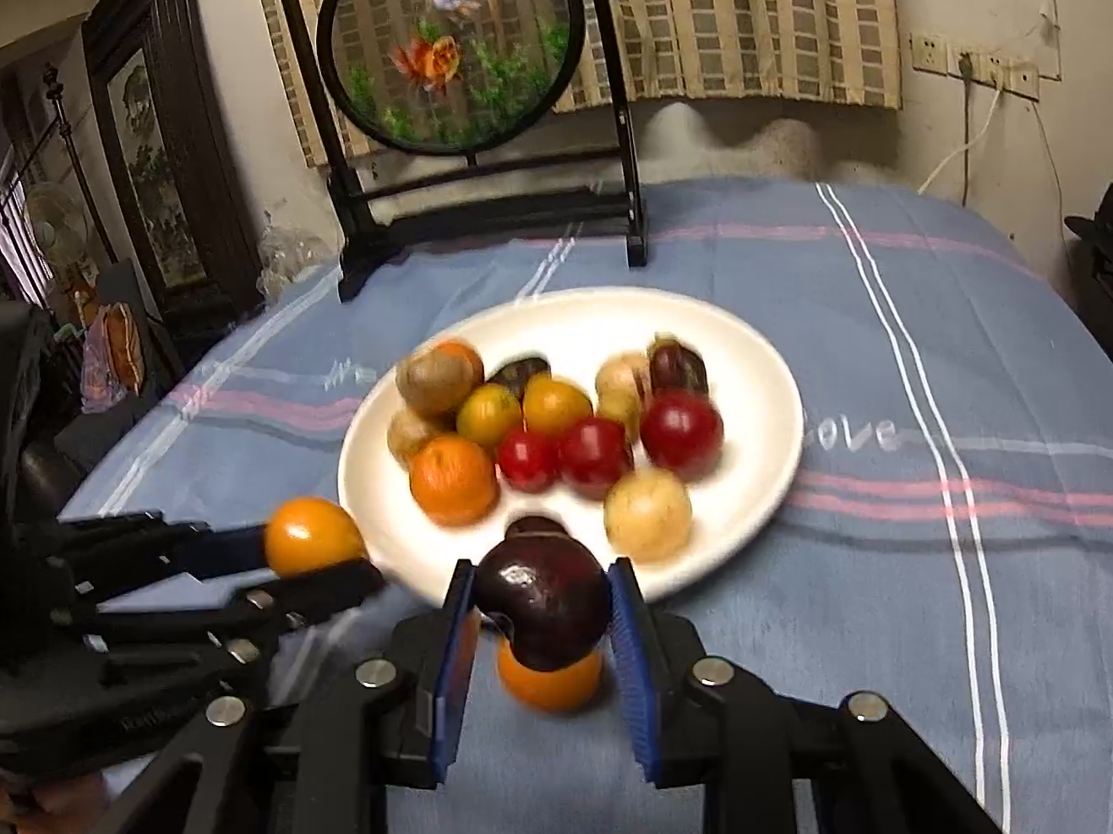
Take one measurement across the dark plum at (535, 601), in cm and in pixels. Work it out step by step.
Real size ≈ 2.7 cm
Opposite edges: (497, 631), (594, 557)
Size in the image = √((594 - 497)² + (631 - 557)²) = 122 px
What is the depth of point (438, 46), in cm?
41.6
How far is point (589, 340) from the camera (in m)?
0.357
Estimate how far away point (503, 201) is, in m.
0.534
